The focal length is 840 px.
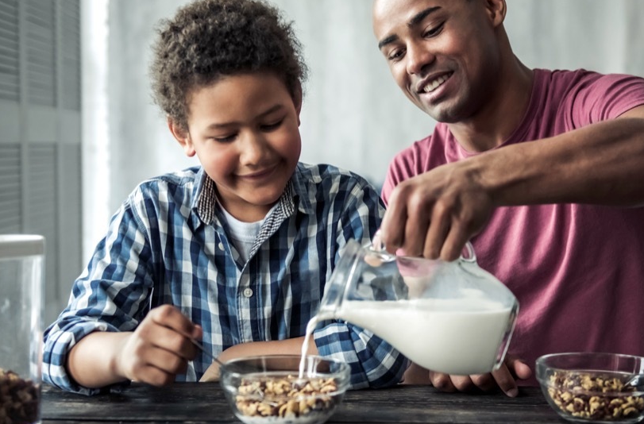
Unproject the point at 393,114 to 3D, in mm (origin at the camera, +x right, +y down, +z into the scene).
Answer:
(409, -557, 4809)

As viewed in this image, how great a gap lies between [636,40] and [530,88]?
2.73 m

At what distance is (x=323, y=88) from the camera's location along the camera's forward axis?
4843 millimetres

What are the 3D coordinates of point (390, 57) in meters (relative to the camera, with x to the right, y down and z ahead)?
(0.15, -0.33, 1.79)

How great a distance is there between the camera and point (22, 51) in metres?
3.05

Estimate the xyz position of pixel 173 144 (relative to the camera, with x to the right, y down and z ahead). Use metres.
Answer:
(-0.86, -0.39, 4.89)

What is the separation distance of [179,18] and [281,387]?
73 cm

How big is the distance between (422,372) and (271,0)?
12.0ft

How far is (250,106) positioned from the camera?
1332 millimetres

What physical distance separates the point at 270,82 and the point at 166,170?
3.61 m

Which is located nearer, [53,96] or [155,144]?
[53,96]

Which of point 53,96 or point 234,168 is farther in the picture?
point 53,96

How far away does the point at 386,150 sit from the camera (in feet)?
15.9

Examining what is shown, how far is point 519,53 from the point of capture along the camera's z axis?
15.6ft

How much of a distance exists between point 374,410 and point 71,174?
9.46 ft

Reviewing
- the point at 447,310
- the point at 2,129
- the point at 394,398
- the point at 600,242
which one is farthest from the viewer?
the point at 2,129

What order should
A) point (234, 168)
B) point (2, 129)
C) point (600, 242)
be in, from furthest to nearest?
point (2, 129), point (600, 242), point (234, 168)

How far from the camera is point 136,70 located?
4.88 meters

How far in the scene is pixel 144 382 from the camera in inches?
43.7

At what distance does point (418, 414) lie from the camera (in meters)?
1.06

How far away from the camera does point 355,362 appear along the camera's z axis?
1.22m

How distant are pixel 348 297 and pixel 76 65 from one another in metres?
3.09

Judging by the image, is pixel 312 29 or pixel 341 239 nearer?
pixel 341 239
